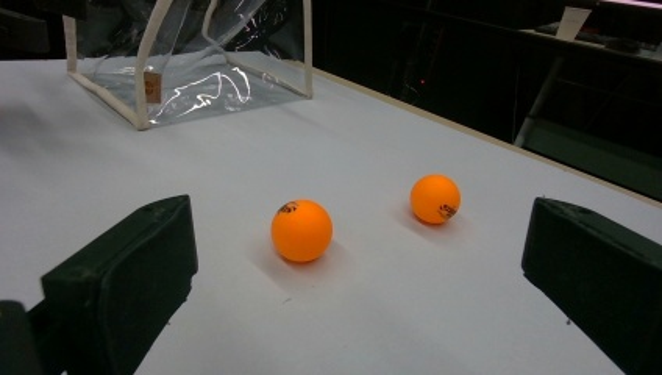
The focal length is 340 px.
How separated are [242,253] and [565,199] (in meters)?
0.34

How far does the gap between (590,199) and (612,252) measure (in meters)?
0.38

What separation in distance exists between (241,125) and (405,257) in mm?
247

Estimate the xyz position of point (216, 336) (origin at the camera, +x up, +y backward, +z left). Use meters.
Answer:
(-0.077, -0.174, 0.059)

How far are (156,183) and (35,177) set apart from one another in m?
0.09

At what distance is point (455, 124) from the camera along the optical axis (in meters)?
0.56

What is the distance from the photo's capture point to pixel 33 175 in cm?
26.0

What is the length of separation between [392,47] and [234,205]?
163.8 cm

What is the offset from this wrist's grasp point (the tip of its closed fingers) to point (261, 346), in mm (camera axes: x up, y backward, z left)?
(-75, -61, 44)

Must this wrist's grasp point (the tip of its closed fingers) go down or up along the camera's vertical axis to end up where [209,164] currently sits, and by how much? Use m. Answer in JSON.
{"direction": "up", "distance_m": 0.027}

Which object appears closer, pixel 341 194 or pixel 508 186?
pixel 341 194

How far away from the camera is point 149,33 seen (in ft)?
1.08

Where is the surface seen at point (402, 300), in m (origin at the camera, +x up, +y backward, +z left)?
(-0.071, -0.212, -0.045)

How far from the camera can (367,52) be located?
1730mm

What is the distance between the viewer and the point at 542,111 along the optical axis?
1503 millimetres

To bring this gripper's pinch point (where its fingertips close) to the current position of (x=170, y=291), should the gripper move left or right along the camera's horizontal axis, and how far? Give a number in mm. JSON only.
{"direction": "left", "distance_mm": 43}

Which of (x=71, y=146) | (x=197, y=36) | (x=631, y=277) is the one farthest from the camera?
(x=197, y=36)

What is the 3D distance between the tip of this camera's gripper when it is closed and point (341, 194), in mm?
190

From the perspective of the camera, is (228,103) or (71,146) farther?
(228,103)

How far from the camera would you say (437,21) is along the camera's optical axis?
48.69 inches

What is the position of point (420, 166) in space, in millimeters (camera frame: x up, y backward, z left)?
(23, -373, -99)

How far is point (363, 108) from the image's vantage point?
50.5cm

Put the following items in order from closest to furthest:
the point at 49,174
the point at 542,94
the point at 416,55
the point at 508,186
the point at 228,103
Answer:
the point at 49,174 → the point at 508,186 → the point at 228,103 → the point at 542,94 → the point at 416,55

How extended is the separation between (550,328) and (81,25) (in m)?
0.61

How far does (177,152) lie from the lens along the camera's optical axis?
32.2 cm

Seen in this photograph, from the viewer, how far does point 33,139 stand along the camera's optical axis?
0.30 metres

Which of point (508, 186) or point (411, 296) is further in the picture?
point (508, 186)
